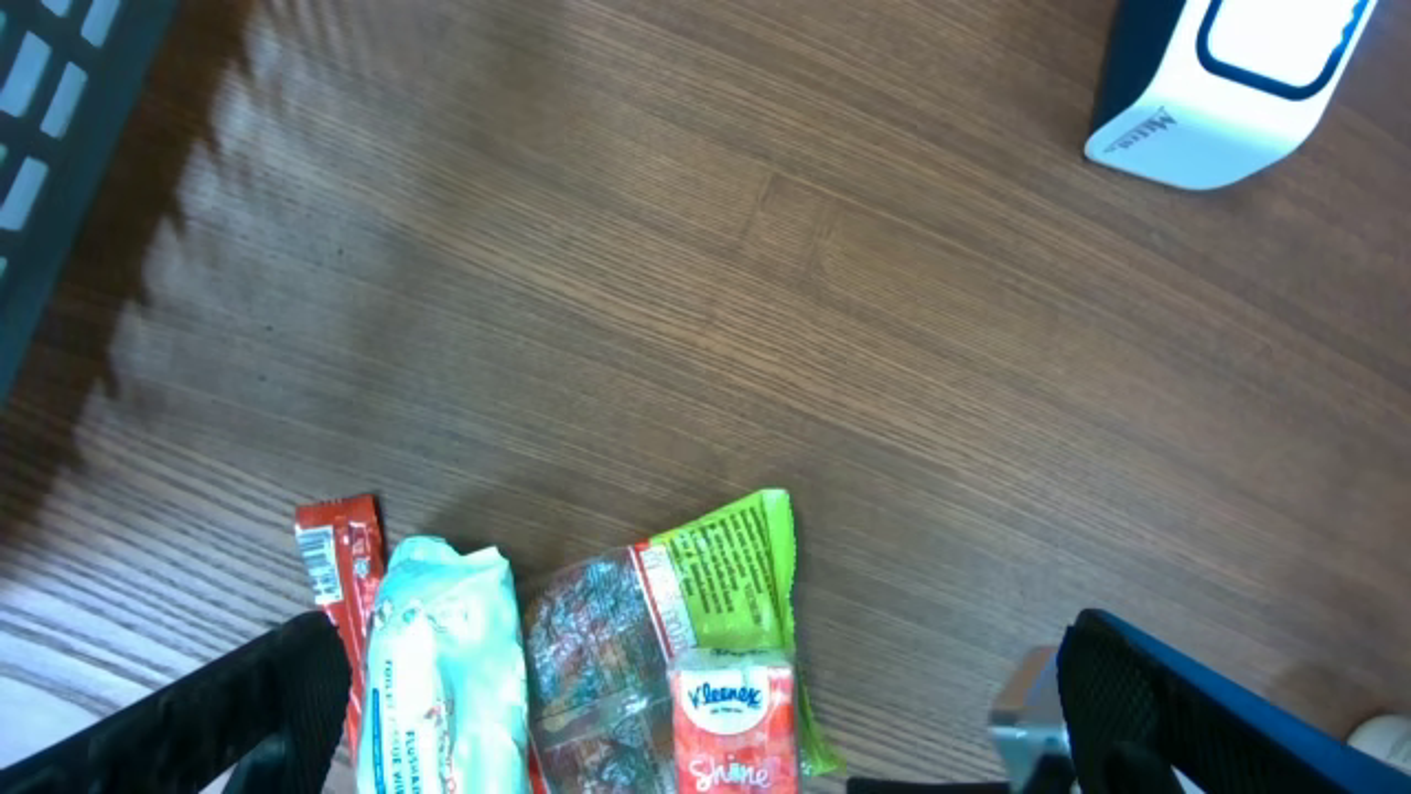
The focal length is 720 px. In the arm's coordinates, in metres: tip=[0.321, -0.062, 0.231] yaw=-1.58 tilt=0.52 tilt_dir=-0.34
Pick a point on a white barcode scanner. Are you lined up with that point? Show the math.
White barcode scanner: at (1222, 73)
Where the gripper would land: (612, 485)
Gap right in the image: about 0.269 m
Gap up in the image: about 0.189 m
Image right, in the arm's axes = (cos(yaw), sin(yaw)) = (cos(-1.58), sin(-1.58)) = (-0.009, -1.000)
Image up, in the arm's axes = (-sin(yaw), cos(yaw)) = (1.000, -0.009)
Move = gap right * image right + gap up * image up = 0.269 * (-0.009, -1.000) + 0.189 * (1.000, -0.009) = (0.187, -0.271) m
Target = tip + move = (0.321, -0.062) + (0.187, -0.271) = (0.508, -0.333) m
Length of the move = sqrt(0.187^2 + (-0.271)^2) = 0.329 m
Lined up (within 0.02 m)? 0.329 >= 0.02, so no
